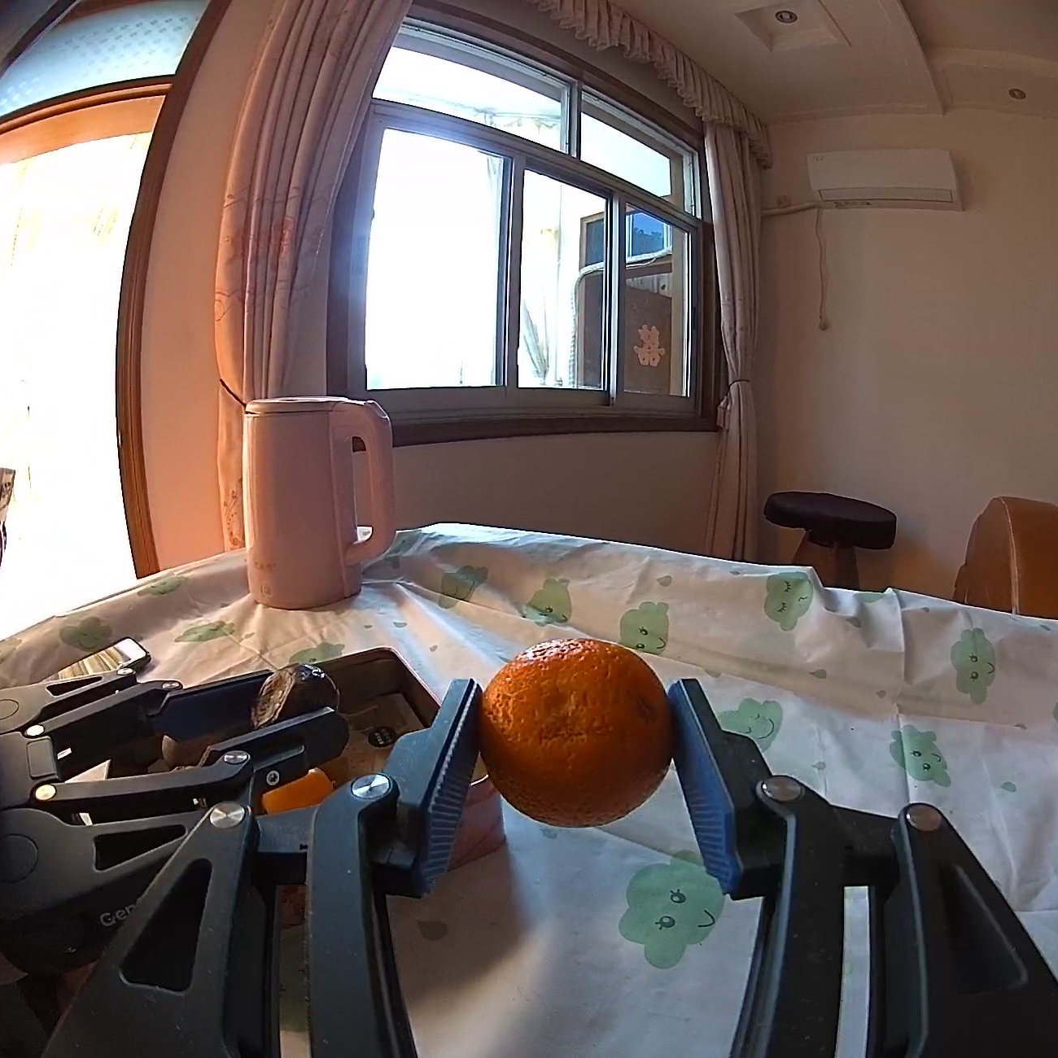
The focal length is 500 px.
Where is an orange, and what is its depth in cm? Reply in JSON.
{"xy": [576, 729], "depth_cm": 9.7}
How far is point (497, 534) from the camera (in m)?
0.534
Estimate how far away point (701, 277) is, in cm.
207.2
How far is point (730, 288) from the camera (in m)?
1.990
